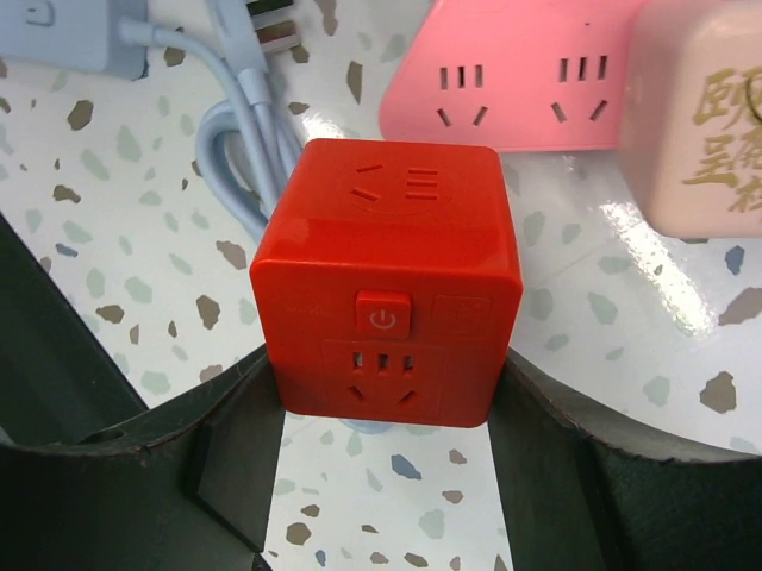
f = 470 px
- Which way, left or right in the camera view, would the plug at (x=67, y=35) need to slide to close the horizontal gap with the larger bright red socket cube at (x=387, y=273)?
Options: left | right
- right
- Was the camera aimed too far left to have the plug centred?
Options: yes | no
- no
- Suppose someone insists the larger bright red socket cube at (x=387, y=273) is not farther from the camera than the plug. Are they wrong or right?
Options: wrong | right
- right
- Relative to the plug, does the larger bright red socket cube at (x=387, y=273) belong to the background or the foreground of the shot?
Options: the foreground | the background
- the foreground
